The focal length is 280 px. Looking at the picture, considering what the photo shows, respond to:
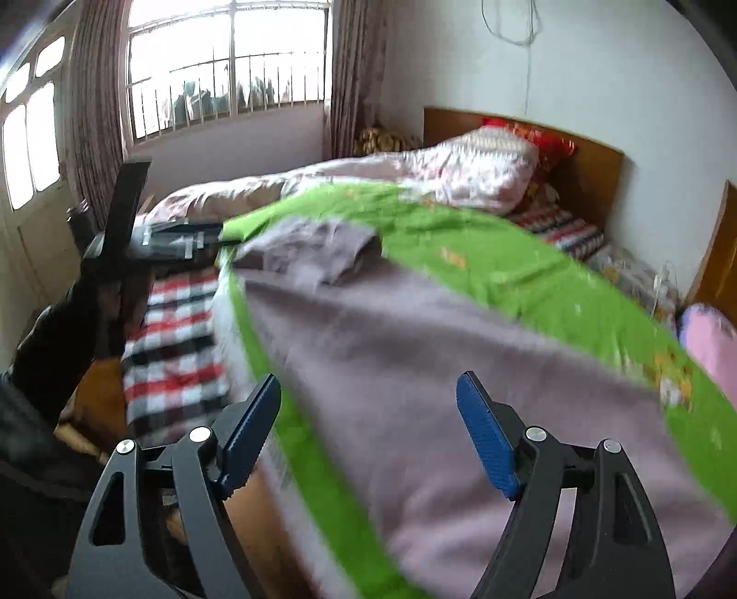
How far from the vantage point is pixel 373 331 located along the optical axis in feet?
0.747

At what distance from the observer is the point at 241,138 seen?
1.732 meters

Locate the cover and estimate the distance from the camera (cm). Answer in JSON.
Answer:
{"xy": [507, 277], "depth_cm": 38.9}

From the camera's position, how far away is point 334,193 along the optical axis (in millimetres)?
599

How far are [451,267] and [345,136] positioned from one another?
6.988 feet

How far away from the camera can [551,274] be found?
408 mm

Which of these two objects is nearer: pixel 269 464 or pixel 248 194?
pixel 269 464

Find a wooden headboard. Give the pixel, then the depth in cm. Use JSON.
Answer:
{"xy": [590, 161], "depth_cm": 101.2}

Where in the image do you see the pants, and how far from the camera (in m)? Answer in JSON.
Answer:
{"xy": [415, 369], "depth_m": 0.200}

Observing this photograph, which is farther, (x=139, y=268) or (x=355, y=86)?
(x=355, y=86)

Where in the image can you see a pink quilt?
[415, 180]

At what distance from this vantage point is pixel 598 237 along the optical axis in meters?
1.049

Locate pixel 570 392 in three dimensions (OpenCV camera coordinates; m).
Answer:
(0.160, 0.069, 0.177)

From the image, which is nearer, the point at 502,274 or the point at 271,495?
the point at 271,495

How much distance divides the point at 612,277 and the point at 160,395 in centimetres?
154.8

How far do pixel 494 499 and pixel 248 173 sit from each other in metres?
2.364

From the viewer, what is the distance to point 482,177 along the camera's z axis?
1.107 m

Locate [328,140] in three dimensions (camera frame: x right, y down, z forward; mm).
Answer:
(-342, -1360, 2039)

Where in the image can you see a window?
[221,69]

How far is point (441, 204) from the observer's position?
0.602 meters

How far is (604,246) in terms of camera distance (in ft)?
3.407

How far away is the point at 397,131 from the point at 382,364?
102.73 inches
